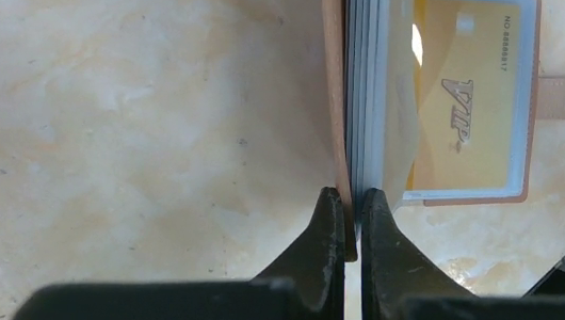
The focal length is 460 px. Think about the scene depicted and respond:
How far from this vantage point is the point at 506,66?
7.79 inches

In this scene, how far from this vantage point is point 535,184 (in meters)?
0.225

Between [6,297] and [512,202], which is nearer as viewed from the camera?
[6,297]

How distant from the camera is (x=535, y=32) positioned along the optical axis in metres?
0.197

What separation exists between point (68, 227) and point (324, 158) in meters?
0.099

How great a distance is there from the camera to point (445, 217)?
8.49 inches

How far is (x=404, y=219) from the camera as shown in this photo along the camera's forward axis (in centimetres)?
21.1

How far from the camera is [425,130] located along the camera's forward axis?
199 millimetres

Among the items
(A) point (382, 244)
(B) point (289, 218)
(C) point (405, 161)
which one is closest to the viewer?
(A) point (382, 244)

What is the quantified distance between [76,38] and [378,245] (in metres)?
0.134

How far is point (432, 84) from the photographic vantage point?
0.195 m

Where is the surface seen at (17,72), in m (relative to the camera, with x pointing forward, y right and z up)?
(0.170, -0.089, 0.030)

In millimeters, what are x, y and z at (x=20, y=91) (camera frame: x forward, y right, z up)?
(171, -88, 24)

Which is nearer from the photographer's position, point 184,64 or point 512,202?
point 184,64

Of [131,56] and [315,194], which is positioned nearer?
[131,56]

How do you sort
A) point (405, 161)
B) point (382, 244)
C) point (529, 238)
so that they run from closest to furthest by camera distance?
point (382, 244) → point (405, 161) → point (529, 238)

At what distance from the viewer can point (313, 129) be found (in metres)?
0.195

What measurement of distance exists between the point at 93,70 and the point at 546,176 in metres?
0.216

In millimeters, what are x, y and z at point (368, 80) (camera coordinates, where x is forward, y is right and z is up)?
(137, 26, 24)

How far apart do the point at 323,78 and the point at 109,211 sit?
97mm

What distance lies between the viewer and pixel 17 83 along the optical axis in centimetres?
17.1

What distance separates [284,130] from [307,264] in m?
0.110

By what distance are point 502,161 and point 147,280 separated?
164 mm
